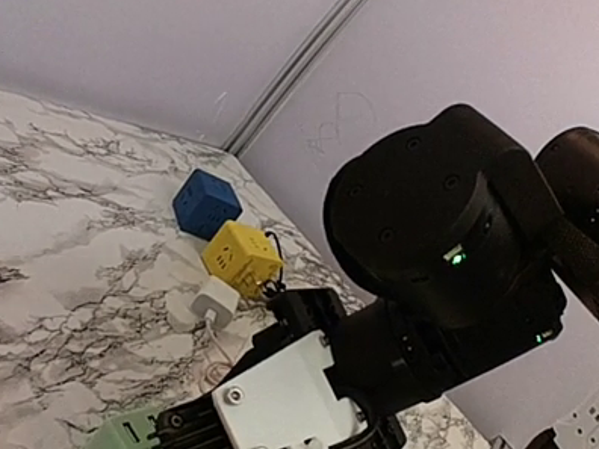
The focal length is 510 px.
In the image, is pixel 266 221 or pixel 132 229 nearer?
pixel 132 229

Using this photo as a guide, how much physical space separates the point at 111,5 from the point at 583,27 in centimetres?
72.1

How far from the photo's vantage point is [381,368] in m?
0.22

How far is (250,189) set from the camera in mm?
894

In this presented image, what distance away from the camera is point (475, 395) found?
0.76m

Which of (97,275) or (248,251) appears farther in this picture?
(248,251)

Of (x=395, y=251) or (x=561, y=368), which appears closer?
(x=395, y=251)

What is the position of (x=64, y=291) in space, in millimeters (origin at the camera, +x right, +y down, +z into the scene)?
(-196, 54, 392)

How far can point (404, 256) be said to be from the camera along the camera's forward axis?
6.18 inches

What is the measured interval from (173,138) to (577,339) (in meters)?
0.73

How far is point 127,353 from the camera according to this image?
39.1cm

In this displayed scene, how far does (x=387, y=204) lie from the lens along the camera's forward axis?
0.17 m

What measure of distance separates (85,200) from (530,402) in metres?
0.69

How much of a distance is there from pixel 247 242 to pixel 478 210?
42.3 cm

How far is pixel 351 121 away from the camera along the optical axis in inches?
35.73

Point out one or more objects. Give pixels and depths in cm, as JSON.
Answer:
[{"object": "yellow cube", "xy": [239, 254], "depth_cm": 55.1}, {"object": "green charger", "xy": [126, 443], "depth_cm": 23.1}, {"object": "white charger", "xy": [206, 304], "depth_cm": 49.1}, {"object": "blue cube", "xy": [206, 201], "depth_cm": 60.1}]

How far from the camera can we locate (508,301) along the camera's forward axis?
0.21 meters

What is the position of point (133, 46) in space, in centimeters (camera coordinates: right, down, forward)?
(-24.5, -26.2, 69.7)
